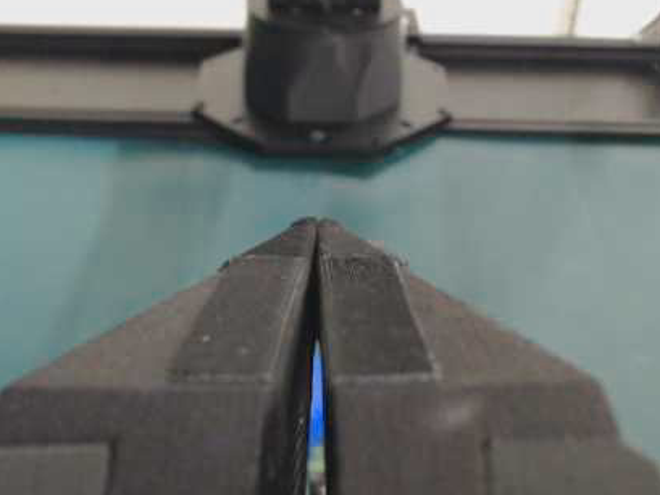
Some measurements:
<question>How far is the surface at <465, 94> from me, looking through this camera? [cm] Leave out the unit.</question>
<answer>85.7</answer>
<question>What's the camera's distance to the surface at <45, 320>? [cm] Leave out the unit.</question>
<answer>59.5</answer>
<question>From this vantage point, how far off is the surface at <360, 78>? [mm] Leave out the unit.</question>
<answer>724</answer>
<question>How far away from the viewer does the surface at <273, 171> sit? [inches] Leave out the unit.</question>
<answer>29.3</answer>
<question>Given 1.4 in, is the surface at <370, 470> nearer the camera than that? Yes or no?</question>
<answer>No.</answer>
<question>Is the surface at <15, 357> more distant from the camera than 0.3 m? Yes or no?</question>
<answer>Yes.</answer>
